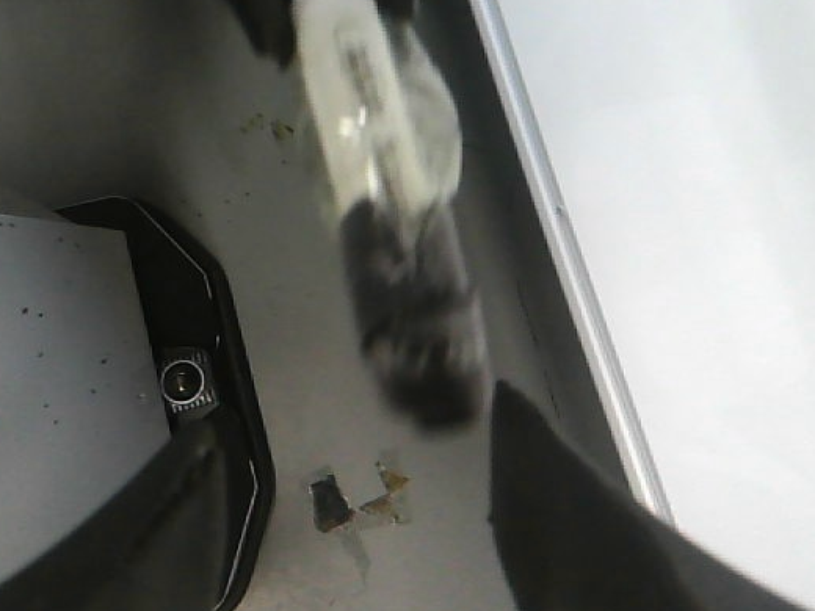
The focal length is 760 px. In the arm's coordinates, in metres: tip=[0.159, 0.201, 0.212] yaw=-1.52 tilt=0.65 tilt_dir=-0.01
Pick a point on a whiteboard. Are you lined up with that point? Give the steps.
Whiteboard: at (698, 140)
Spot straight below the gripper: (328, 489)
Error right in the picture ~ 0.161 m
Error up in the picture ~ 0.141 m
Picture right, in the arm's axes = (cos(yaw), sin(yaw)) = (cos(-1.52), sin(-1.52)) = (0.051, -0.999)
Picture up, in the arm's axes = (-sin(yaw), cos(yaw)) = (0.999, 0.051)
Move = error right * picture right + error up * picture up = 0.161 * (0.051, -0.999) + 0.141 * (0.999, 0.051) = (0.149, -0.154) m
New position = tip + move = (0.159, 0.201) + (0.149, -0.154) = (0.308, 0.047) m
Length of the move = sqrt(0.149**2 + (-0.154)**2) = 0.214 m
Lined up (within 0.02 m)? 0.214 >= 0.02, so no
